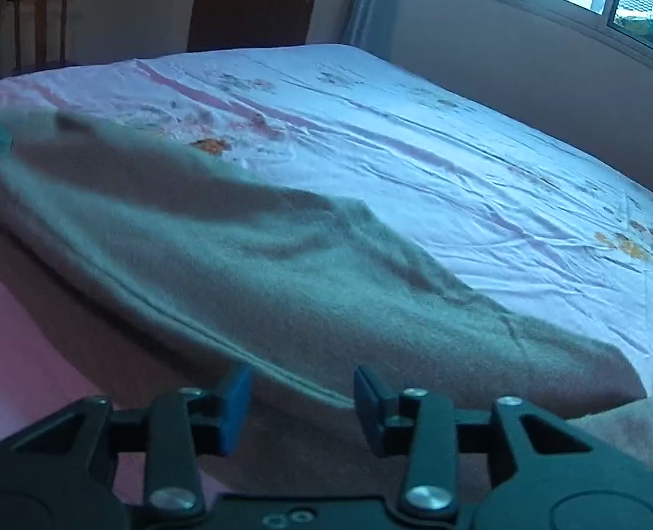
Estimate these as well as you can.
**Could you figure out which of point column 77, row 94 and point column 232, row 46 is farther away?**
point column 232, row 46

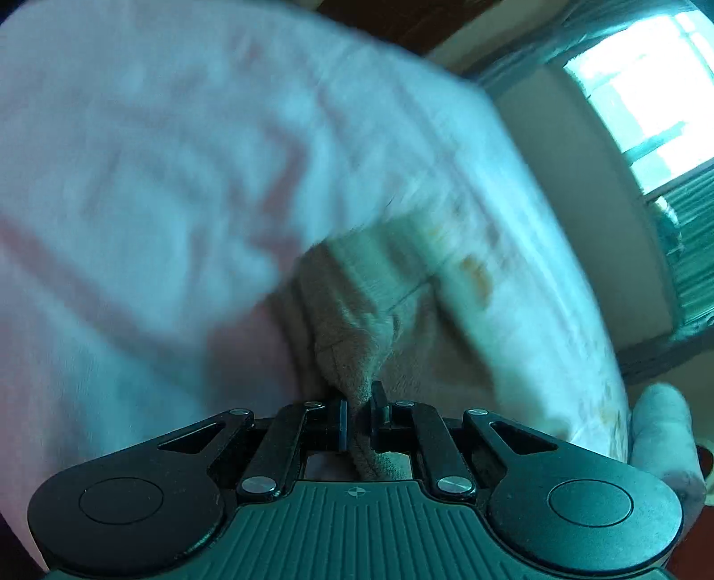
**Could you figure out which of point column 471, row 559 and point column 413, row 76 is farther away?**
point column 413, row 76

